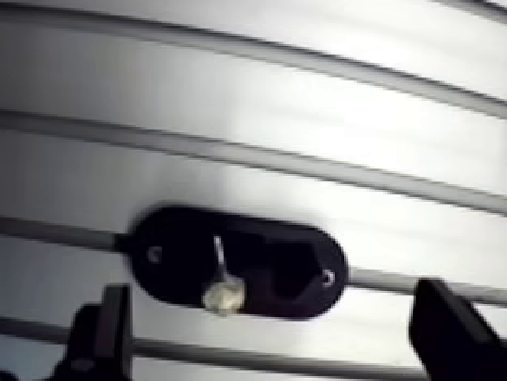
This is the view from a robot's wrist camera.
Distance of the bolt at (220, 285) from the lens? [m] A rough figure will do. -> Roughly 0.25 metres from the viewpoint.
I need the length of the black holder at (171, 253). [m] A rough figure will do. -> 0.11 metres, roughly.
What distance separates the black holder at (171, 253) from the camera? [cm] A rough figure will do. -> Somewhere near 28 centimetres.
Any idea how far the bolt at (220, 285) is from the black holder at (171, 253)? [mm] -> Somewhere around 41 millimetres.
